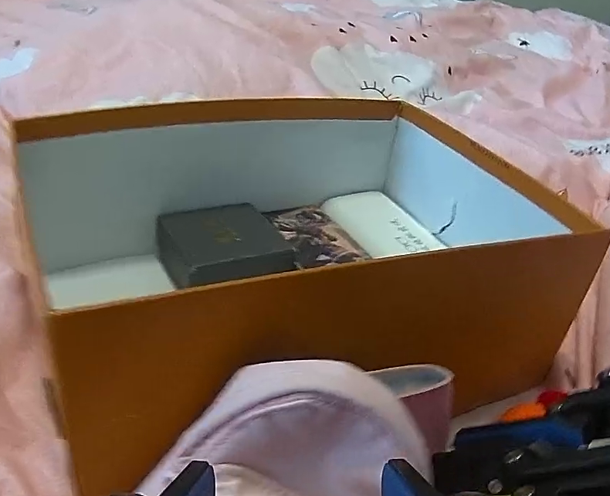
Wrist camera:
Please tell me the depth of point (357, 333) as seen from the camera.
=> Roughly 22.9 centimeters.
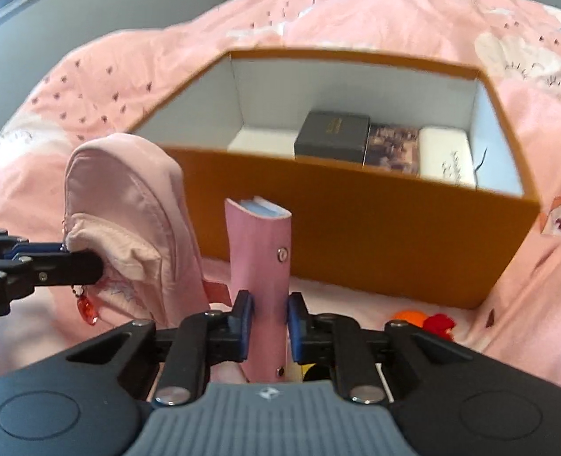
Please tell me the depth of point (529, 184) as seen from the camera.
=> Roughly 15.9 centimeters.
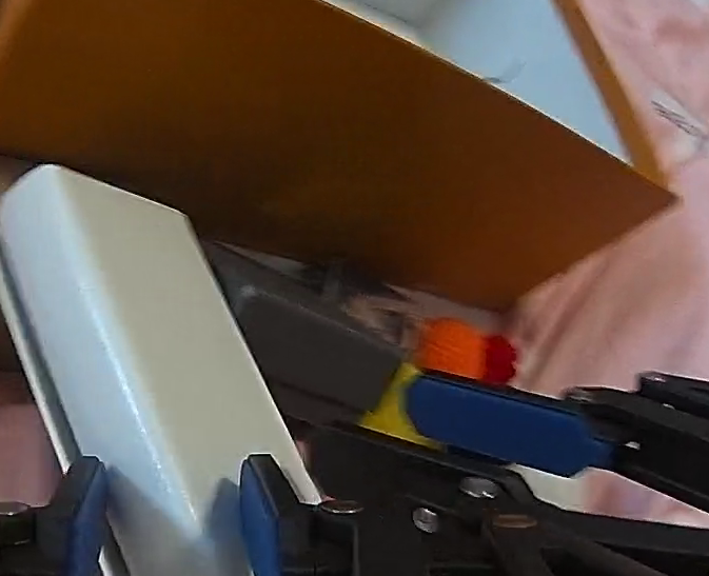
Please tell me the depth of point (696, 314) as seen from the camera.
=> Roughly 39.5 centimeters.
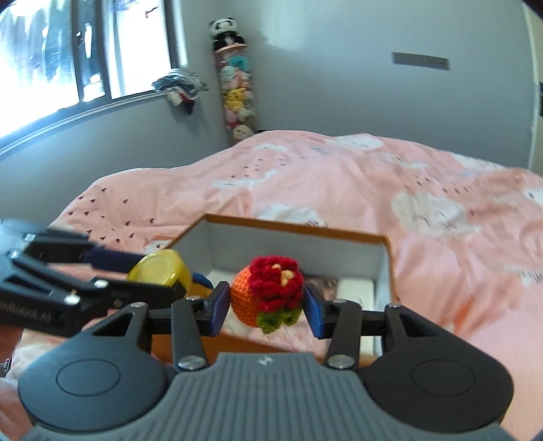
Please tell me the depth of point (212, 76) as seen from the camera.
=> Roughly 183.2 centimeters.
